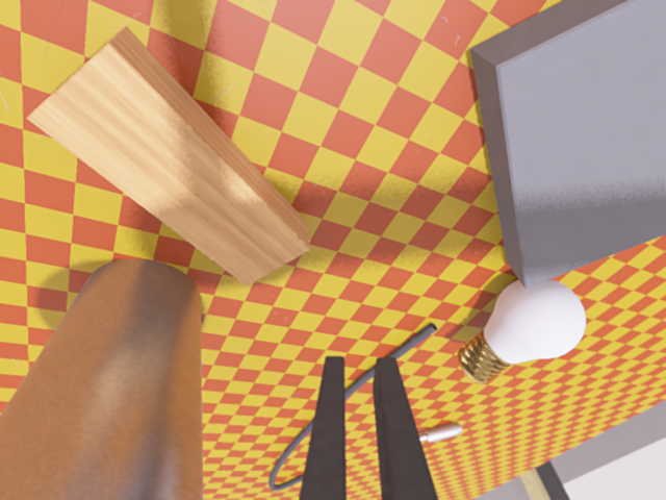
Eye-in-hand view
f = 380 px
How far across, left or right, is the block at <172, 159> from the jaws? Round it. Tell me briefly. I'd say 6 centimetres left.
How far across, left or right, is the box at <577, 132> from the jaws? Round it. Tell me briefly. I'd say 8 centimetres right.
How far across, left or right, is the bulb from the jaws? Round it. Tell me briefly. I'd say 9 centimetres right.
How far across, left or right, is the cup from the jaws? Round it. Tell me briefly. I'd say 8 centimetres left.
How far across, left or right, is the plug from the jaws? Round it. Tell me briefly. I'd say 9 centimetres right.
